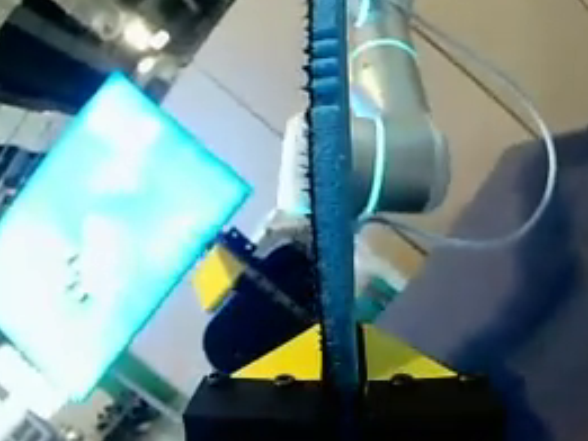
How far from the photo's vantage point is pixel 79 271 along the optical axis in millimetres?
1516

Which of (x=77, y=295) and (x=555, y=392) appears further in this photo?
(x=77, y=295)

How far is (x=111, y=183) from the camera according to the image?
1.523 metres

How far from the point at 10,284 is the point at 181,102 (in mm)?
1221

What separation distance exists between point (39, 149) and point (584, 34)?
7.382 meters

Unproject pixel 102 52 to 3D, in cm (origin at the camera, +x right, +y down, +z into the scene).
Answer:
(-297.8, -243.0, 652.9)

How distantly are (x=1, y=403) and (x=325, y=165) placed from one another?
7878 millimetres

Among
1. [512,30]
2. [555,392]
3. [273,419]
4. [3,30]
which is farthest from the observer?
[3,30]

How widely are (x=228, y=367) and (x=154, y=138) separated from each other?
1312mm

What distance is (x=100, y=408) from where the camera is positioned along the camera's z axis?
715.0 cm

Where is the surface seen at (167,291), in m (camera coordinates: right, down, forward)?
(-0.422, 0.244, 1.551)

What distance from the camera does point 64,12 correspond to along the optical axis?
5463mm

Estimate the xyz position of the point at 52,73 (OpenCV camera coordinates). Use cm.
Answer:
(-366.5, -204.2, 624.2)

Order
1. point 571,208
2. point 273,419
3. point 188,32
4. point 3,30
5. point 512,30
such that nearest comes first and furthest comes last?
point 273,419, point 571,208, point 512,30, point 3,30, point 188,32

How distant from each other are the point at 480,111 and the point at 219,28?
1340 millimetres

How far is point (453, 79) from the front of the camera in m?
2.103

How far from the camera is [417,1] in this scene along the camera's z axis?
2.058 meters

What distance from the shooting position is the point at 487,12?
204.9 cm

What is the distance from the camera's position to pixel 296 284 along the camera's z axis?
33.2 cm

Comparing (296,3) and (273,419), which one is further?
(296,3)

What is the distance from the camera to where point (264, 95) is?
221.2cm

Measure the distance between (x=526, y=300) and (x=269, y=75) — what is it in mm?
1841

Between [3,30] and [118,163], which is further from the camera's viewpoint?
[3,30]
